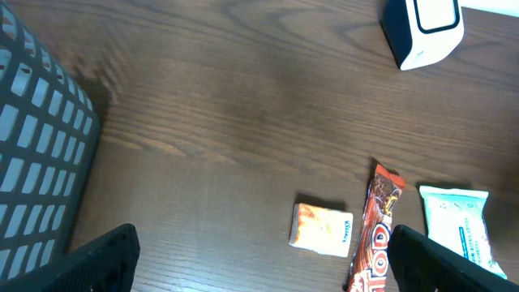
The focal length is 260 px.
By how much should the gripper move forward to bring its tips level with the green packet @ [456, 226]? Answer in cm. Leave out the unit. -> 19.5
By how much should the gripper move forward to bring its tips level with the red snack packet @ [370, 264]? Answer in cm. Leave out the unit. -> 16.0
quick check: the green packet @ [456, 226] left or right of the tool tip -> right
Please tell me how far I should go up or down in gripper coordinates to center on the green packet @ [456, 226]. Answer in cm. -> 17.6 down
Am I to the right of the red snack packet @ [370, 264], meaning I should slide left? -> No
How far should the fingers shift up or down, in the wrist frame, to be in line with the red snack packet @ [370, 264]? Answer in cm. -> 20.7 down
